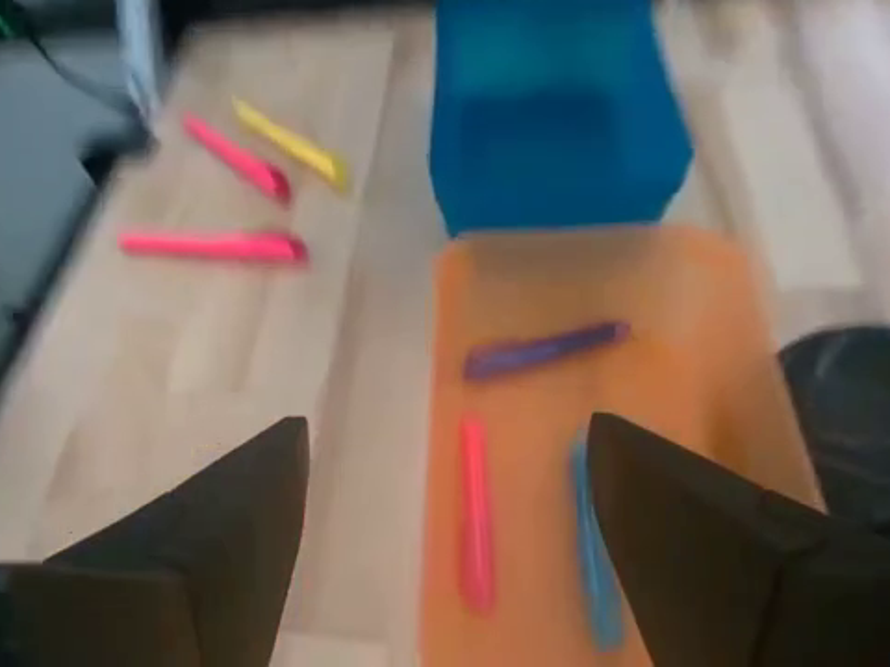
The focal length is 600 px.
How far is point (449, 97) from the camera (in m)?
0.364
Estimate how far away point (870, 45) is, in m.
0.400
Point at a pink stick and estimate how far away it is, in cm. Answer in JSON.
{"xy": [475, 510], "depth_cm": 26.8}
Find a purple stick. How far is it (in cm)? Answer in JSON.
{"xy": [542, 349], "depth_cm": 30.2}
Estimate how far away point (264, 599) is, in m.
0.079
